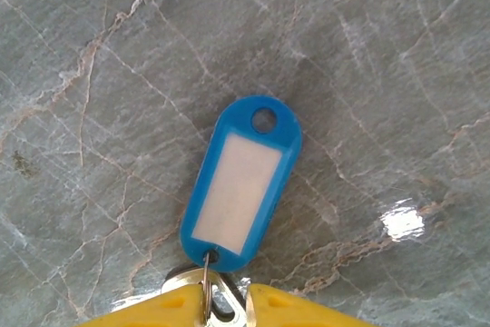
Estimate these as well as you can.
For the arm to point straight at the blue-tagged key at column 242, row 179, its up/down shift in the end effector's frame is 30 mm up.
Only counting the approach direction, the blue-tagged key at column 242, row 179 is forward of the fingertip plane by 11 mm.
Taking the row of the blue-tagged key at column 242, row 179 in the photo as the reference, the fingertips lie below it.
